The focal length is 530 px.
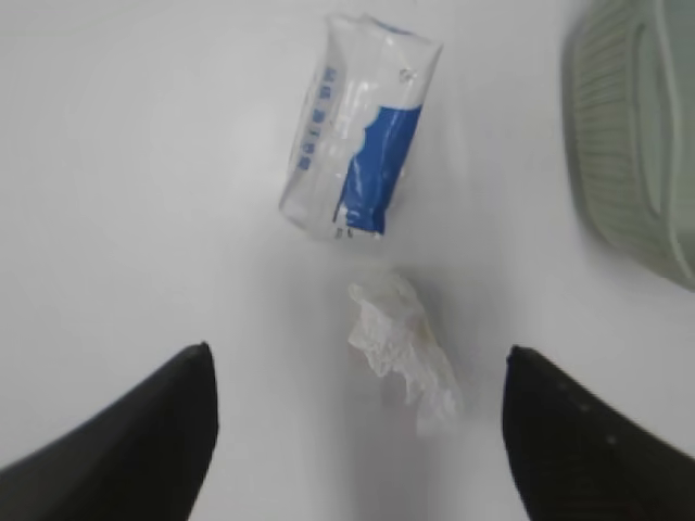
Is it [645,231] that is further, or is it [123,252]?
[123,252]

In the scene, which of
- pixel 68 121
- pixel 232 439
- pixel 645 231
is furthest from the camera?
pixel 232 439

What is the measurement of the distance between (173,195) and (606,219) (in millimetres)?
208

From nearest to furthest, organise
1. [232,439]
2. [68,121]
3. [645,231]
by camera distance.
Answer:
[645,231] → [68,121] → [232,439]

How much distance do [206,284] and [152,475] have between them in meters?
0.194

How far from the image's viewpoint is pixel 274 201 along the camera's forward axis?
0.272 metres

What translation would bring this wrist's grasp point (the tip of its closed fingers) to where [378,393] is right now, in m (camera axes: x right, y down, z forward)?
(0.013, 0.048, 0.170)

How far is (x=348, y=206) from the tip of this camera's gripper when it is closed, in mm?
67

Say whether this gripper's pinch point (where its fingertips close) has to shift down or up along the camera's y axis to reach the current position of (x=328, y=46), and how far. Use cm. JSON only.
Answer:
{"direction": "up", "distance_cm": 9.3}

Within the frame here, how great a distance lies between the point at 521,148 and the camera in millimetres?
275

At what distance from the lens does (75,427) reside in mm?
283

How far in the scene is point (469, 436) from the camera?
0.973 ft

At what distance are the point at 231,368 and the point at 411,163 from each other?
0.469ft

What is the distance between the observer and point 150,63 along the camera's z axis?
25.8 cm

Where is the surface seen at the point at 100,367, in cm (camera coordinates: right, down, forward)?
(-13.0, 6.4, 27.9)

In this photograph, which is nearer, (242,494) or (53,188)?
(53,188)

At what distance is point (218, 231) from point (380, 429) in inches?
5.43

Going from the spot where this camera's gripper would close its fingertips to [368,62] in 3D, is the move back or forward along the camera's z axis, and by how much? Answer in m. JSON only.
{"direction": "forward", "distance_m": 0.042}

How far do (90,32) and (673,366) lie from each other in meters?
0.348

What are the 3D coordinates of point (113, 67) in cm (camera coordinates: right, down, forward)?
(-11.3, -8.5, 25.7)

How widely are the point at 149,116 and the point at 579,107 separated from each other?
205mm

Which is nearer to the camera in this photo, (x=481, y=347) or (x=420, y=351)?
(x=420, y=351)

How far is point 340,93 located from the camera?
165mm

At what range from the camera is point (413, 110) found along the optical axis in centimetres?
16.3

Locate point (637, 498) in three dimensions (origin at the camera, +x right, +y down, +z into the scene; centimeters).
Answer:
(3.6, 3.2, 6.7)

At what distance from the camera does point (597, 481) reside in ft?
0.257

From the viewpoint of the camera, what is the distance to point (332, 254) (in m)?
0.277
